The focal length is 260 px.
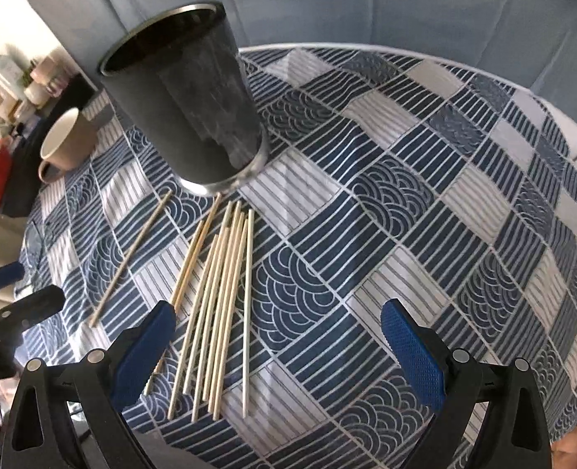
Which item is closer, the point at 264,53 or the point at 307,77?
the point at 307,77

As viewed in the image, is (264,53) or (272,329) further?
(264,53)

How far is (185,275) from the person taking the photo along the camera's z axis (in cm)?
23.0

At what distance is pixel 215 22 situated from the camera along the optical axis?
4.59 inches

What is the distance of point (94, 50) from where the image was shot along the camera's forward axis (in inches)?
11.59

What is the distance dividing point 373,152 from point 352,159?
2.8 centimetres

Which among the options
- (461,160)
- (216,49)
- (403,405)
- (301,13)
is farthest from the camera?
(301,13)

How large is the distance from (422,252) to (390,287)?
0.04 meters

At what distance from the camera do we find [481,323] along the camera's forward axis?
0.598 feet

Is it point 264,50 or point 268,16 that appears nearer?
point 268,16

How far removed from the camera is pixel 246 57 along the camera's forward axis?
13.19 inches

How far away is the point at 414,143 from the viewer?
251 millimetres

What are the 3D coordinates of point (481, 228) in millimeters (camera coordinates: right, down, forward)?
(203, -6, 212)

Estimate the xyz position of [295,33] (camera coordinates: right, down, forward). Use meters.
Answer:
(0.016, -0.314, 0.309)

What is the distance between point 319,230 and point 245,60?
0.31 m

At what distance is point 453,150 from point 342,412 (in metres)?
0.30

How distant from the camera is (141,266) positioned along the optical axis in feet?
0.79

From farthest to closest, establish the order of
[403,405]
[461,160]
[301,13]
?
[301,13] > [461,160] > [403,405]

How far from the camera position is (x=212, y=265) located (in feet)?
0.74

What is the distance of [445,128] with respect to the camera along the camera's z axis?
254 mm

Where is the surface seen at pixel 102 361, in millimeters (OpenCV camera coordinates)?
(-60, 42, 59)

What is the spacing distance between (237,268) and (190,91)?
152 millimetres

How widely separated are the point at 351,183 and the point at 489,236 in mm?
163
